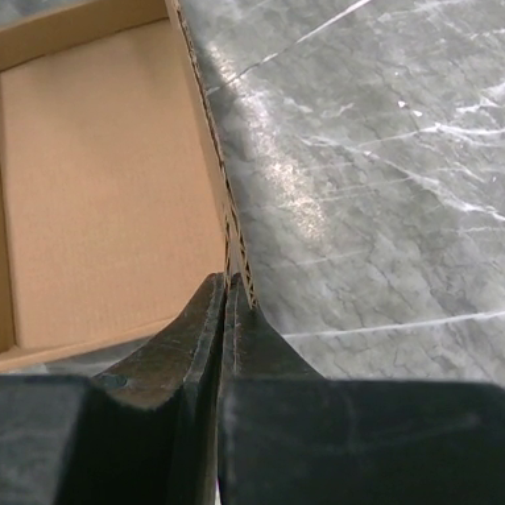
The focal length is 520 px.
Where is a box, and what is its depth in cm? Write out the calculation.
Pixel: (99, 211)
Opposite edges: (38, 14), (120, 342)
Span in pixels = sqrt((120 - 38)^2 + (342 - 14)^2) = 338 px
True span ≈ 20.2 cm
Distance = focal length * true span / span in pixels = 520 * 20.2 / 338 = 31.1 cm
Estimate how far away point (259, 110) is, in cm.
31.3
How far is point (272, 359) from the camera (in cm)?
8.5
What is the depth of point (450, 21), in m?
0.31
